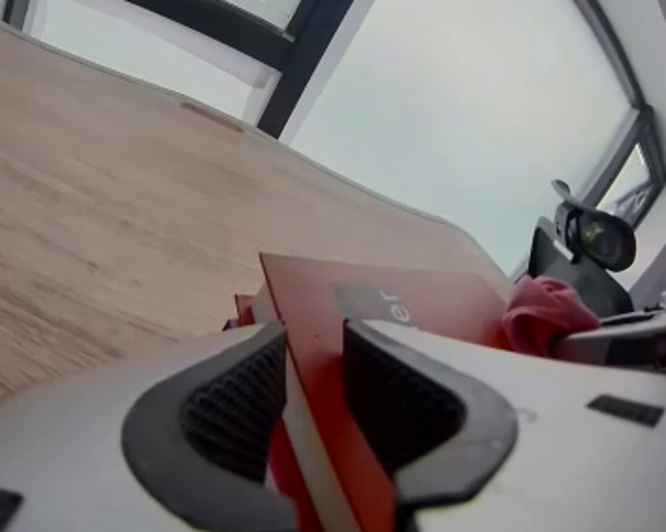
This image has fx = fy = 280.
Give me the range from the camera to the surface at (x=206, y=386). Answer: 7.4 centimeters
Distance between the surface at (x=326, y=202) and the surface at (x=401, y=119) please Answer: 66.1 centimeters
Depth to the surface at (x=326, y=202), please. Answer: 39.7 centimeters
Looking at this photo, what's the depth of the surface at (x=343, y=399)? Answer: 12.0 centimeters
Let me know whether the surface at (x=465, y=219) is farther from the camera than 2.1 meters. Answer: No
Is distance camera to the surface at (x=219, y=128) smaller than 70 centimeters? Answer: Yes
